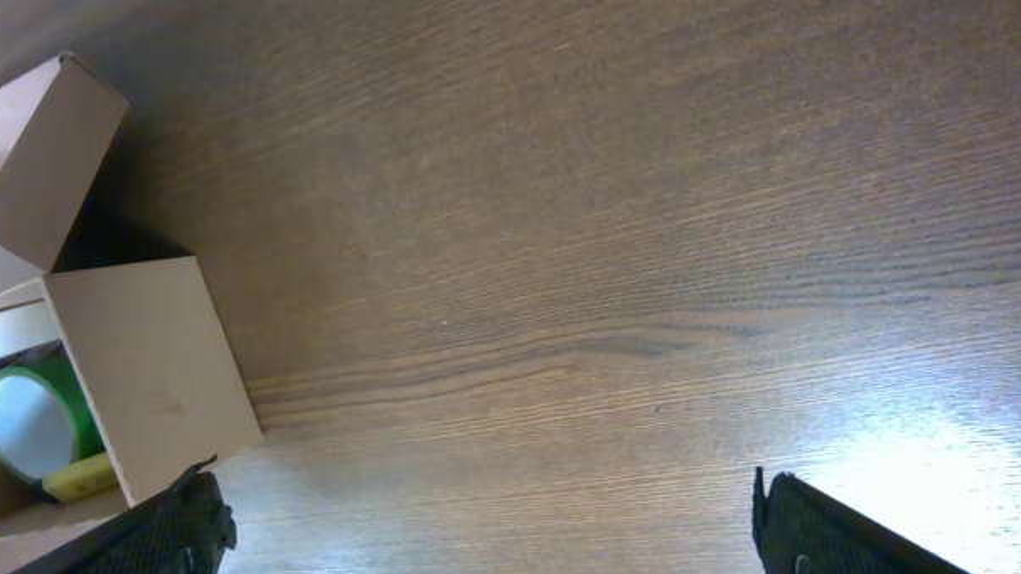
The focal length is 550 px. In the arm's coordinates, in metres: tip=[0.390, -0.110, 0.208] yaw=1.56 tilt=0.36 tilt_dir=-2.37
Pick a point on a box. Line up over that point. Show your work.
Box: pixel (132, 318)
Spot straight below the gripper: (598, 297)
Gap right in the image ≈ -0.259 m
Gap up in the image ≈ -0.016 m
Image right, in the arm's axes = (cos(yaw), sin(yaw)) = (cos(1.56), sin(1.56)) = (0.011, 1.000)
Image up, in the arm's axes = (-sin(yaw), cos(yaw)) = (-1.000, 0.011)
Move = gap right · image right + gap up · image up = -0.259 · (0.011, 1.000) + (-0.016) · (-1.000, 0.011) = (0.013, -0.259) m
New position = tip + move = (0.390, -0.110) + (0.013, -0.259) = (0.403, -0.369) m
Length of the move = √(0.013² + (-0.259)²) = 0.259 m
Already lined up (within 0.02 m)? 0.259 ≥ 0.02, so no
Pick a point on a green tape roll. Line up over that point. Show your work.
Green tape roll: pixel (37, 418)
Spot straight below the gripper: (598, 297)
Gap right in the image ≈ -0.368 m
Gap up in the image ≈ -0.095 m
Image right, in the arm's axes = (cos(yaw), sin(yaw)) = (cos(1.56), sin(1.56)) = (0.011, 1.000)
Image up, in the arm's axes = (-sin(yaw), cos(yaw)) = (-1.000, 0.011)
Move = gap right · image right + gap up · image up = -0.368 · (0.011, 1.000) + (-0.095) · (-1.000, 0.011) = (0.091, -0.369) m
New position = tip + move = (0.390, -0.110) + (0.091, -0.369) = (0.481, -0.479) m
Length of the move = √(0.091² + (-0.369)²) = 0.380 m
Already lined up (within 0.02 m)? 0.380 ≥ 0.02, so no
